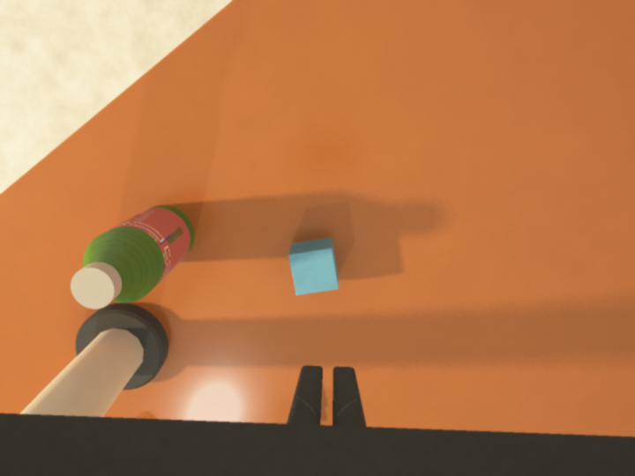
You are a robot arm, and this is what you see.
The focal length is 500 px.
In this image, the depth of point column 533, row 76 is roughly 44.4 centimetres.
The scene depth at the block located at column 313, row 266 is 45.1 centimetres.
From the lens, point column 570, row 42 is about 43.6 centimetres away.
Seen from the camera, the bottle located at column 132, row 257 lies at a depth of 36.6 centimetres.
